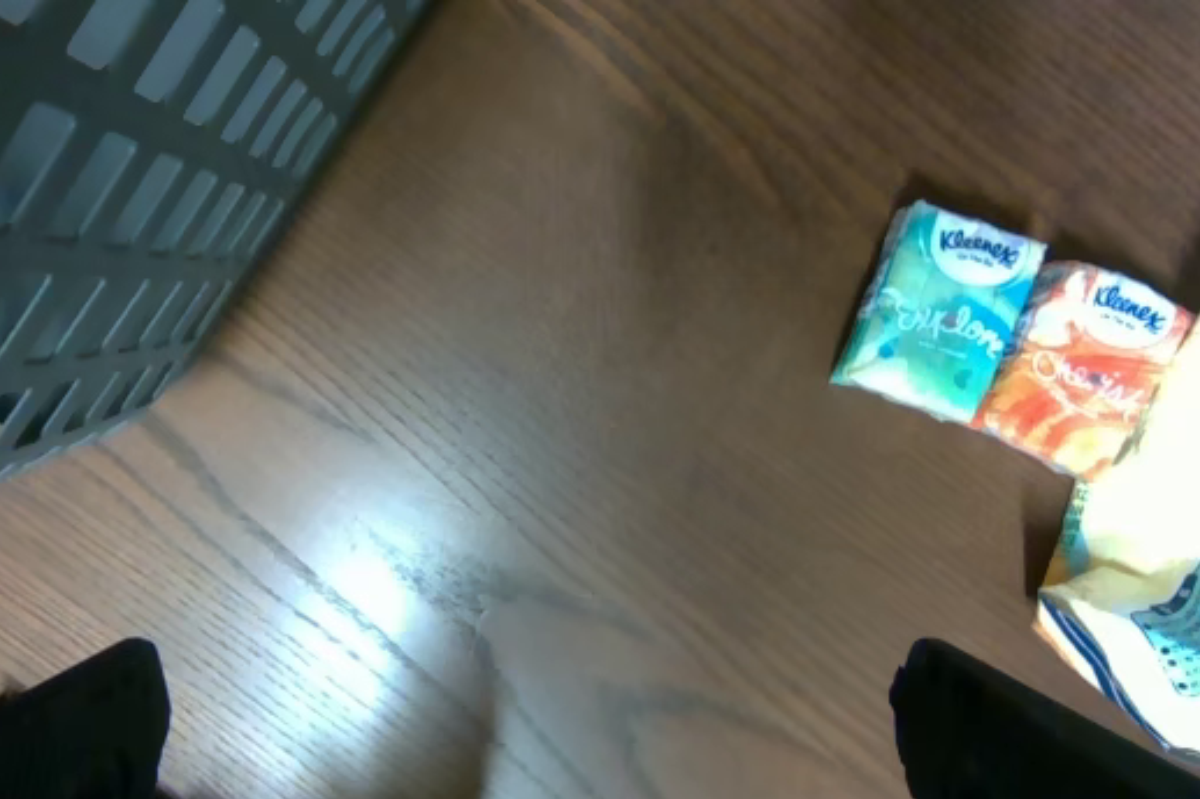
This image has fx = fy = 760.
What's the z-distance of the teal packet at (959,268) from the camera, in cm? 28.1 cm or so.
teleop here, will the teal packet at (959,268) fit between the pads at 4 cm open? No.
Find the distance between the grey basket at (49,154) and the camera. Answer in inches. Its depth is about 6.0 in.
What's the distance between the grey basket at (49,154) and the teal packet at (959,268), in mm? I'd say 291 mm.
